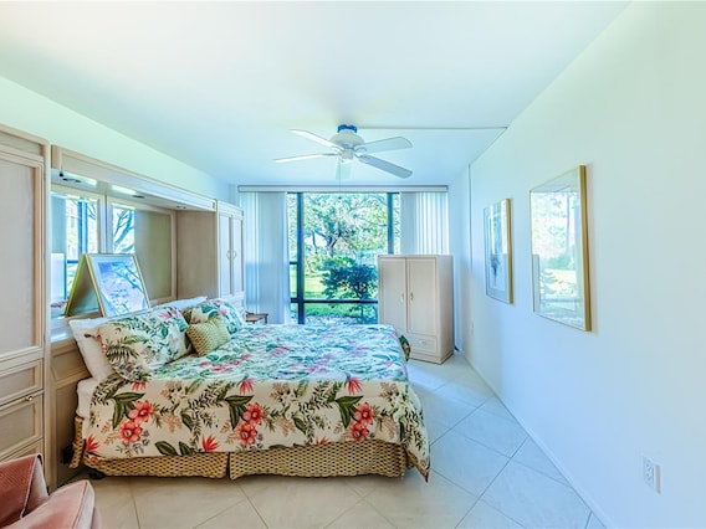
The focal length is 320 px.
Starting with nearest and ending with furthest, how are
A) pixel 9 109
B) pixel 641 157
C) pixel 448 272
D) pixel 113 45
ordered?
pixel 641 157
pixel 113 45
pixel 9 109
pixel 448 272

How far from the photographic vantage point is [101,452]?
6.11 feet

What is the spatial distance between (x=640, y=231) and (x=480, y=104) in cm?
139

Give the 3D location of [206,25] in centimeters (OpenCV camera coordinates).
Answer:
(-68, -112, 150)

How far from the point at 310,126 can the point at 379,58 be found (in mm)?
999

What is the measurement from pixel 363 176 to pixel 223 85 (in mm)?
2354

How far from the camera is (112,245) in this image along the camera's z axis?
2828 millimetres

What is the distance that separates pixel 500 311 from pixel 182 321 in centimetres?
277

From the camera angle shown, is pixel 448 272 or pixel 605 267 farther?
pixel 448 272

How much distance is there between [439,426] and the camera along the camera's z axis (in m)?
2.52

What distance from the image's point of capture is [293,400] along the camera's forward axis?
189 centimetres

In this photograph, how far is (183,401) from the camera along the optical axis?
1.89 metres

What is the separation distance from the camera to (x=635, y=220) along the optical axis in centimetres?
141

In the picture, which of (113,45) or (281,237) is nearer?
(113,45)

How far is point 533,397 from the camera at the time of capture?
2344 millimetres

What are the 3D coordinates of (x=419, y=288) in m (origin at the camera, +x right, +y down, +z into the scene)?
(0.87, 0.32, 4.16)

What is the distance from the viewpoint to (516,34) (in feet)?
5.10

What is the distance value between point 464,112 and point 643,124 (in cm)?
124

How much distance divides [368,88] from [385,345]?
6.18 ft

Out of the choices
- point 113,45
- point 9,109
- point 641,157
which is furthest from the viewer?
point 9,109

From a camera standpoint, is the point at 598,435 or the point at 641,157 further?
the point at 598,435

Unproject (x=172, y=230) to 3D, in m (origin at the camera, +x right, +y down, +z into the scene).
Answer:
(-2.07, -0.39, 3.68)

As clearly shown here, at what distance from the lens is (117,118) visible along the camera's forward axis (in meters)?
2.49
